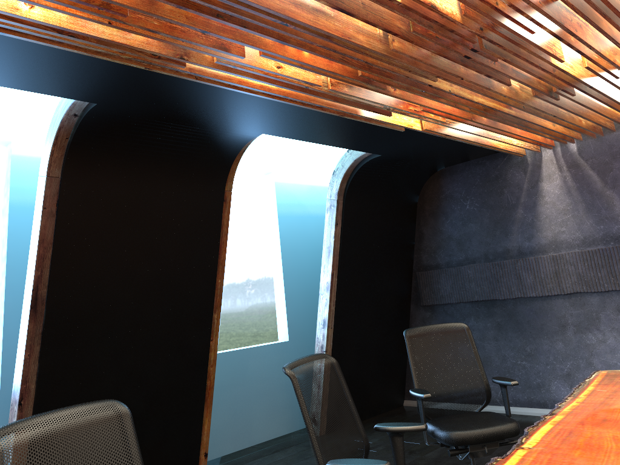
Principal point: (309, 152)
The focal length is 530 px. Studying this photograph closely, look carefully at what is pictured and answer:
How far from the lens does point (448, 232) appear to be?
7095mm

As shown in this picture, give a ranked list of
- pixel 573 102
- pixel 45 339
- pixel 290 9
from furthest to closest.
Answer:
pixel 573 102
pixel 45 339
pixel 290 9

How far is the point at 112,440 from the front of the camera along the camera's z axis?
207 centimetres

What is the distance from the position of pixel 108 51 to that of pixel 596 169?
527cm

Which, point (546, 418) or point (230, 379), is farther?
point (230, 379)

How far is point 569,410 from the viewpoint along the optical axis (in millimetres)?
2821

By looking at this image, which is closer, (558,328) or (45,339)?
(45,339)

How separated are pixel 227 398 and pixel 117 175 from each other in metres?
3.07

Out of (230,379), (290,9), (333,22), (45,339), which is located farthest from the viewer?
(230,379)

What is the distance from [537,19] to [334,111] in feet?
5.45

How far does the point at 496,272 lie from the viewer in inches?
258

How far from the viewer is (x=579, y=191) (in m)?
5.99

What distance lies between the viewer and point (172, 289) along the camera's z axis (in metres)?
4.81

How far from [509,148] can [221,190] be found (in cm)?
327

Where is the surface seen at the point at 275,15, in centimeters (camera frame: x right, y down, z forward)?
(-18, -70, 272)

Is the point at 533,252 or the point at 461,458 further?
the point at 533,252

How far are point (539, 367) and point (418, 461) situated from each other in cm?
205

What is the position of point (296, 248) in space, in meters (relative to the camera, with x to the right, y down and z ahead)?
(-0.18, 1.32, 7.32)

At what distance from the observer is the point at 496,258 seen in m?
6.59

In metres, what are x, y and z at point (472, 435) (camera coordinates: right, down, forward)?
(1.08, 1.87, 3.52)

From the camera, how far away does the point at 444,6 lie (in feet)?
9.39

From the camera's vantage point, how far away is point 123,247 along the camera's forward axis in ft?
14.7

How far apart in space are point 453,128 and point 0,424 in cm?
469
